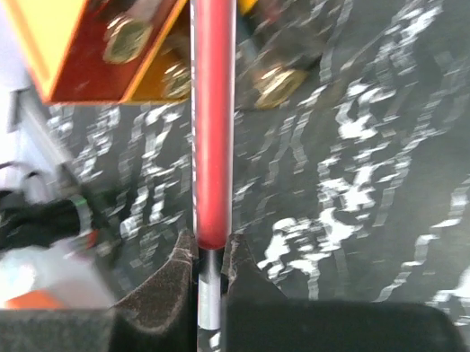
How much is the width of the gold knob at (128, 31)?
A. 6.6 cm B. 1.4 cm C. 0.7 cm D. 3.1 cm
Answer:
D
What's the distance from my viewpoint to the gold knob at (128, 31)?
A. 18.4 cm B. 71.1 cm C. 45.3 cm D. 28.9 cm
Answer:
D
